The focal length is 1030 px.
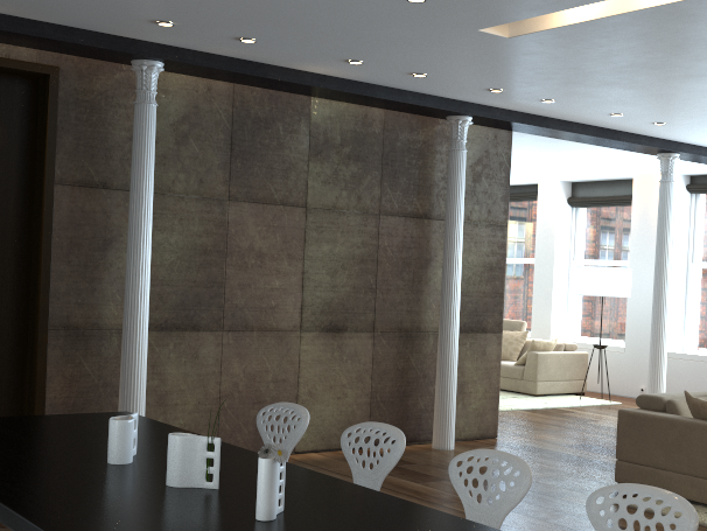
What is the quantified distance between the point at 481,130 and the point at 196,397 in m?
3.67

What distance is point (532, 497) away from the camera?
711 cm

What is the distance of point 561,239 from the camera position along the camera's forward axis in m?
15.2

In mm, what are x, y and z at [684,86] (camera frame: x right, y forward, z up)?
(2466, 7727, 1330)

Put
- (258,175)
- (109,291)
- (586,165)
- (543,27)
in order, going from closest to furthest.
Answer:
(543,27) → (109,291) → (258,175) → (586,165)

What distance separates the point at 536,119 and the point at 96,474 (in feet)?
21.5

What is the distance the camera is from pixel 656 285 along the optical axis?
10.8 meters

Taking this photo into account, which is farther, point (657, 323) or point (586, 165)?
point (586, 165)

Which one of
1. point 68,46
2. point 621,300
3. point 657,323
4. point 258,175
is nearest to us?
point 68,46

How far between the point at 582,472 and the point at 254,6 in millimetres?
4504

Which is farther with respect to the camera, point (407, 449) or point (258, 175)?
point (407, 449)

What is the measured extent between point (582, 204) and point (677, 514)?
876 centimetres

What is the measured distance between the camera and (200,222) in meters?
7.82

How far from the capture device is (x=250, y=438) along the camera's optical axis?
8.12 meters

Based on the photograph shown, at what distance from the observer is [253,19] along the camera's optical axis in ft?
20.7

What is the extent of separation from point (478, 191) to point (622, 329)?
582 cm

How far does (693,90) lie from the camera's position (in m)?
7.84

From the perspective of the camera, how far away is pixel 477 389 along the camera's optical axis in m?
9.57

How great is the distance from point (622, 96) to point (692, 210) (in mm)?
5926

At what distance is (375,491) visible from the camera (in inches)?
141

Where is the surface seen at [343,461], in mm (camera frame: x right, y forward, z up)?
(-78, 8158, -1552)

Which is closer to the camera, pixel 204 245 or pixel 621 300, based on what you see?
pixel 204 245

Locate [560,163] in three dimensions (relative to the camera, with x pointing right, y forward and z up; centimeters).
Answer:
(261, 1303, 128)
